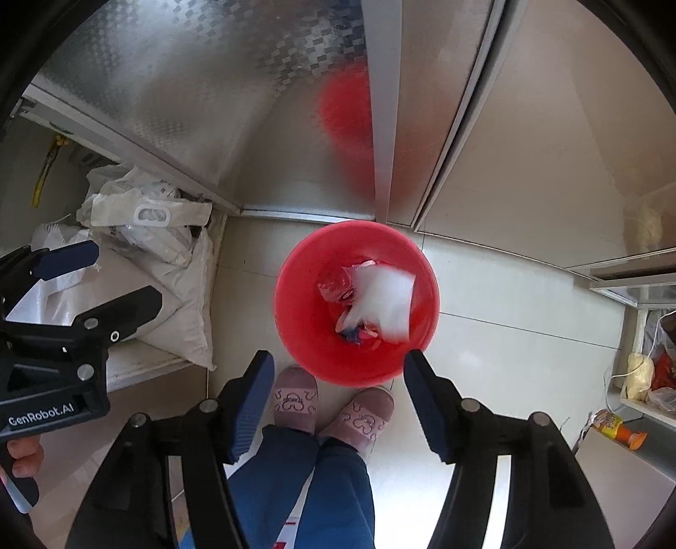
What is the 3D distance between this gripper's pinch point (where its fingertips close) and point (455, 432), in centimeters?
7.3

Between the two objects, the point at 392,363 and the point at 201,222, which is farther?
the point at 201,222

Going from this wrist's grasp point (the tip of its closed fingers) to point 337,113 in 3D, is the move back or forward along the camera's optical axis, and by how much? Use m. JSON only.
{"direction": "forward", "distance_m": 0.045}

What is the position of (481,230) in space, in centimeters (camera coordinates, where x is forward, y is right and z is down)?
(38.5, 24.1, -9.8)

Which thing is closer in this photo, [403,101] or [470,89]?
[470,89]

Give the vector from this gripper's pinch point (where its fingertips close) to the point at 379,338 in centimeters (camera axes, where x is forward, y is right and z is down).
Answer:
(37.2, 7.6, 6.3)

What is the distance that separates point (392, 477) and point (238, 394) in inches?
24.98

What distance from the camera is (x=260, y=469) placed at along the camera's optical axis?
13.97 inches

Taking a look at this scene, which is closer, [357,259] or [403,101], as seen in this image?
[403,101]

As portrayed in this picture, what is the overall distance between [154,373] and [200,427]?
425 mm

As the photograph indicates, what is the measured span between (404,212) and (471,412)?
1.212 ft

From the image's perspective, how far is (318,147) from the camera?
0.24 m

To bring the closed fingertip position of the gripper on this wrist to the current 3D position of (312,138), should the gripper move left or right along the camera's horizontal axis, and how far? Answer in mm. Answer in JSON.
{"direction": "left", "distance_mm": 28}

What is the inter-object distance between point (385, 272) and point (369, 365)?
0.550 ft

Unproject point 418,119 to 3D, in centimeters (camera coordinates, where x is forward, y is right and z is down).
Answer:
(16.3, 6.1, -13.1)

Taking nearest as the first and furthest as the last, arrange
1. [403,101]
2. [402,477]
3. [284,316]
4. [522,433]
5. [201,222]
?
[522,433] → [403,101] → [284,316] → [201,222] → [402,477]

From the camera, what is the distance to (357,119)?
0.18 m

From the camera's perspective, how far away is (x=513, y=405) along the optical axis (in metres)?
0.48

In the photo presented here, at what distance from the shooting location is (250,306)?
1.911ft

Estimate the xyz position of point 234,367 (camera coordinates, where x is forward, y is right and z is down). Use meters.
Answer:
(0.584, -0.261, 0.196)

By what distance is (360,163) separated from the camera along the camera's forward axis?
258 mm

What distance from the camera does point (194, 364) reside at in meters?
0.47

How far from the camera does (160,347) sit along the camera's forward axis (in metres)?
0.44

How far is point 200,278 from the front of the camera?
1.479ft

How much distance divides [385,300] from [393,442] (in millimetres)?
346

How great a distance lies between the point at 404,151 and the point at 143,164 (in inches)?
13.45

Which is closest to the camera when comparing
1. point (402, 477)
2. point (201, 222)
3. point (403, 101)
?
point (403, 101)
